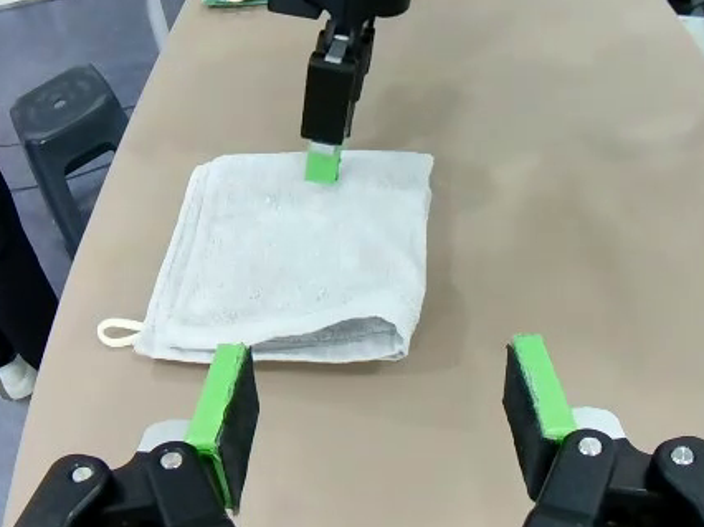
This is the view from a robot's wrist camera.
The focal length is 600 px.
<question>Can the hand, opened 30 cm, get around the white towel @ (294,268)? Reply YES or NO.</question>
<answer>YES</answer>
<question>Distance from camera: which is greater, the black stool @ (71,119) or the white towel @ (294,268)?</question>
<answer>black stool</answer>
